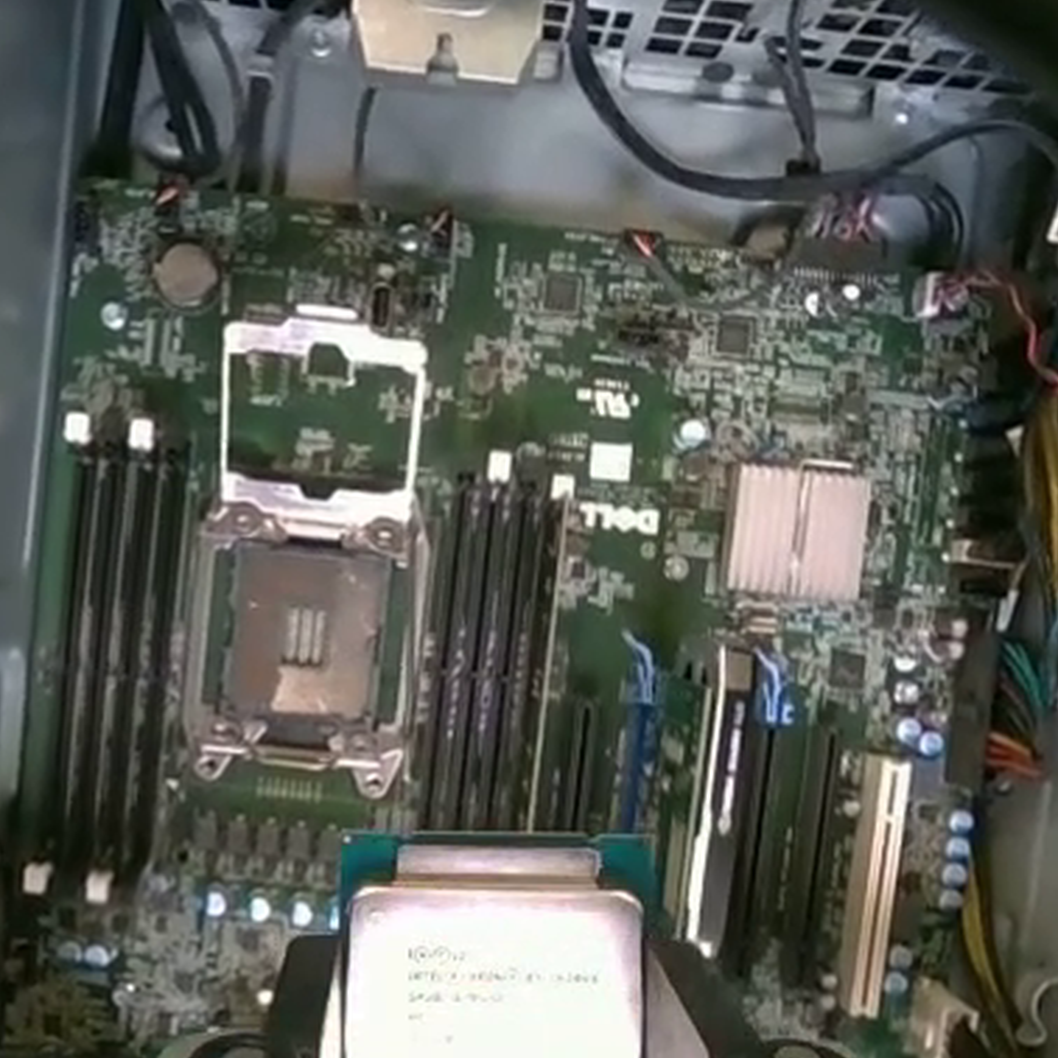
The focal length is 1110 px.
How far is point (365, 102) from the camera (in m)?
0.374
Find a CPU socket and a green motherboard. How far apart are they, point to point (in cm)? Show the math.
CPU socket: at (306, 614), depth ≈ 36.6 cm
Green motherboard: at (454, 524), depth ≈ 36.2 cm
Gap in the image plane ≈ 5.7 cm
Depth gap = 36.6 − 36.2 = 0.4 cm
Straight-line distance = √(gap in the image plane² + depth gap²) = √(5.7² + 0.4²) = 5.7 cm
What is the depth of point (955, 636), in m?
0.362
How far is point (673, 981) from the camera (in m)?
0.138
